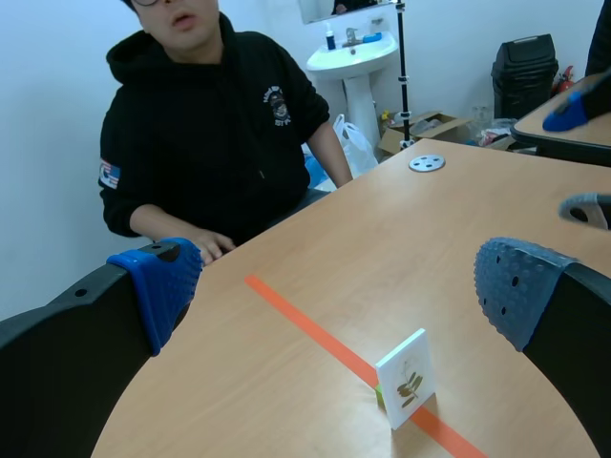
what depth is the point at (130, 339) at
Answer: 90 mm
In three-dimensional space, how far apart are the point at (359, 146) and the point at (65, 262)?
Answer: 1649 mm
Which is nearer in depth, the point at (541, 333) or the point at (19, 86)?
Answer: The point at (541, 333)
Under 170 mm from the camera, the point at (97, 366)? (yes/no)
Answer: Yes
the depth at the point at (65, 262)?
Answer: 920 mm
Out of the point at (359, 146) and the point at (477, 359), which is closer in?
Answer: The point at (477, 359)
What is the direct line distance between the point at (19, 86) and the point at (541, 333)?
Answer: 1028 mm
